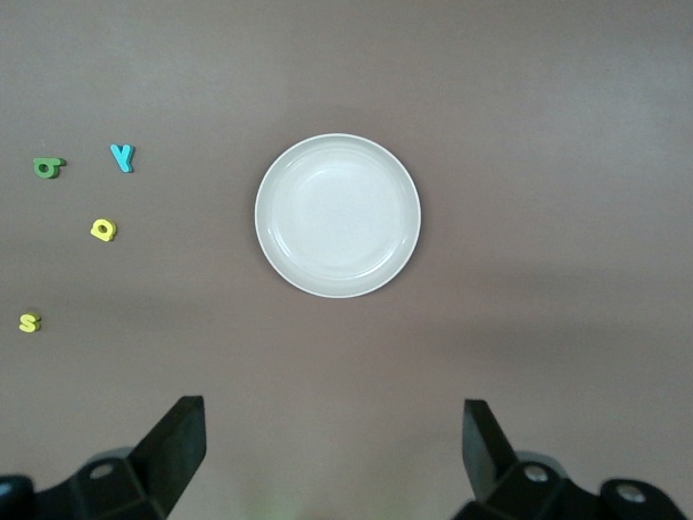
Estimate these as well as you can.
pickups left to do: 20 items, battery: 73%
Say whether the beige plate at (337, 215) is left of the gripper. Yes
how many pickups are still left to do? there are 20 items left to pick up.
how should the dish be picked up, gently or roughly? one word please gently
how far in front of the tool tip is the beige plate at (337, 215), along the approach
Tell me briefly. Approx. 39.3 centimeters.
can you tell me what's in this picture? a round white plate sits on a plain greyish-brown surface with four small colourful letters to its left and two dark gripper fingers at the bottom.
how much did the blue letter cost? can't tell from a photo
